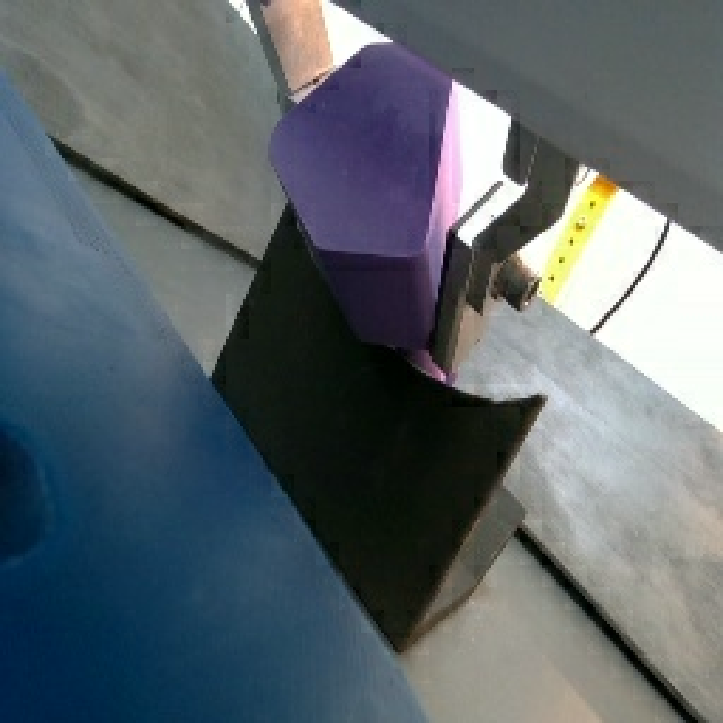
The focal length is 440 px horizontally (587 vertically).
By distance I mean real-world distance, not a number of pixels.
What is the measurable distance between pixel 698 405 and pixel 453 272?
500 millimetres

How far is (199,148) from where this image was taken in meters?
0.407

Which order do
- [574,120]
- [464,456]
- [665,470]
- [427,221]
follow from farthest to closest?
1. [665,470]
2. [464,456]
3. [427,221]
4. [574,120]

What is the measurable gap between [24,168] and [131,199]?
313mm

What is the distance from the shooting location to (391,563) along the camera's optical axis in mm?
146

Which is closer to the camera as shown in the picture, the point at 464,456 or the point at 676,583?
the point at 464,456

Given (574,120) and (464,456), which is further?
(464,456)

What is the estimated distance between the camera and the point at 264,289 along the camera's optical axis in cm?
19.1

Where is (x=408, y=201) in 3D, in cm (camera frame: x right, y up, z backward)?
(1.3, 3.0, -10.8)

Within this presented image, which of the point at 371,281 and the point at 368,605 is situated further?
the point at 368,605

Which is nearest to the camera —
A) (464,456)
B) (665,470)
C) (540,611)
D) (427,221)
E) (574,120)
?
(574,120)

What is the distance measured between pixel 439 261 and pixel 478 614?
135 mm

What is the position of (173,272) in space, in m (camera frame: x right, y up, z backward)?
(-0.115, 0.044, -0.284)

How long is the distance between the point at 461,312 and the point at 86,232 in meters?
0.086

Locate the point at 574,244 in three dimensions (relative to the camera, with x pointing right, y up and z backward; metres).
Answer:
(0.265, 0.108, -0.525)

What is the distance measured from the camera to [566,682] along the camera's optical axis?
0.201 m

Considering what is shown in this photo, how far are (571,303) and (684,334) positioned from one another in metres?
0.120

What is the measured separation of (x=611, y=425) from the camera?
1.267 feet

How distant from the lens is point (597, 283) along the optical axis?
544 mm

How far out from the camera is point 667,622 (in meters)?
0.298

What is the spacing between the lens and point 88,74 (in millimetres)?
324

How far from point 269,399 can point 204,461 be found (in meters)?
0.136

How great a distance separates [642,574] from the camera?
31.4 cm
